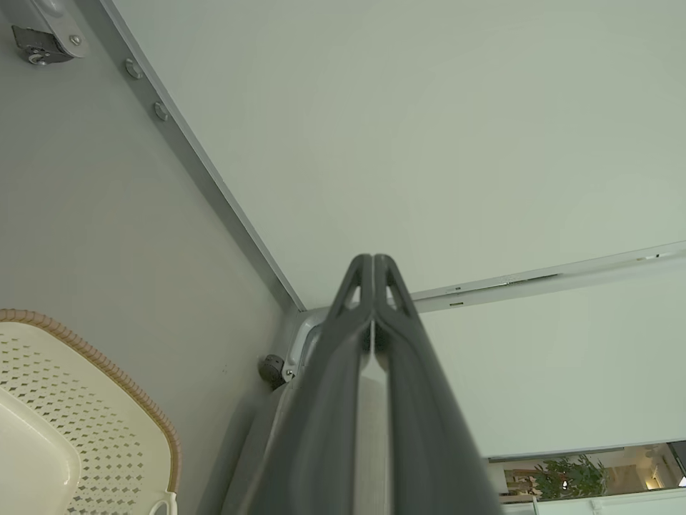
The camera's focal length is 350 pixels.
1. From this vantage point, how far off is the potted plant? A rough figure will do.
Roughly 3.97 metres.
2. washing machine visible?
No
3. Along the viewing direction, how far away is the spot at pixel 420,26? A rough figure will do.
The camera is 0.50 metres from the spot at pixel 420,26.
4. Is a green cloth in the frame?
No
